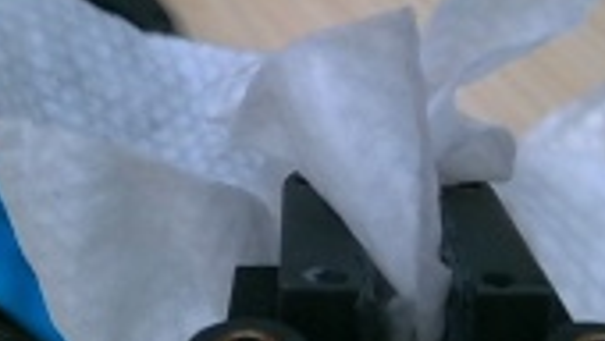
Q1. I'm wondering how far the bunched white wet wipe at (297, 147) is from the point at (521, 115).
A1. I'd say 10.9 cm.

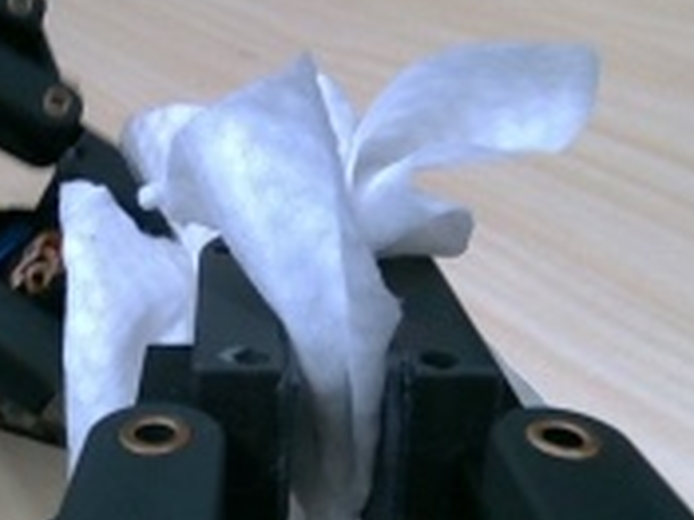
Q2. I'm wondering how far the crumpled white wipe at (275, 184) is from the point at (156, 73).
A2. I'd say 29.4 cm.

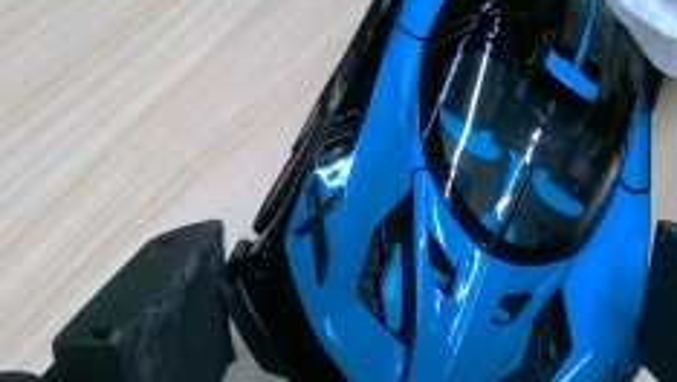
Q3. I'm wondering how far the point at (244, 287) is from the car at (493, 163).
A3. I'd say 4.0 cm.

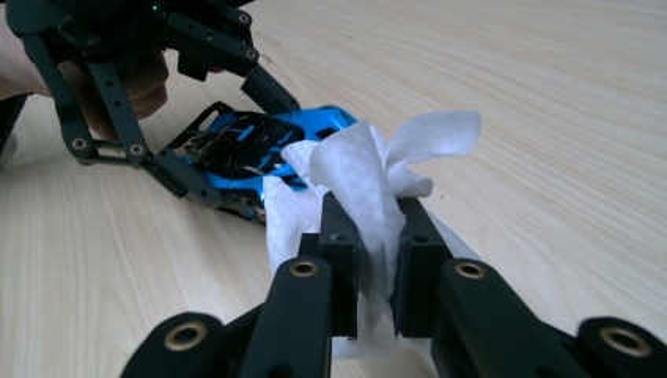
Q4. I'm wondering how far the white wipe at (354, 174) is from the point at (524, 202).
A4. I'd say 13.1 cm.

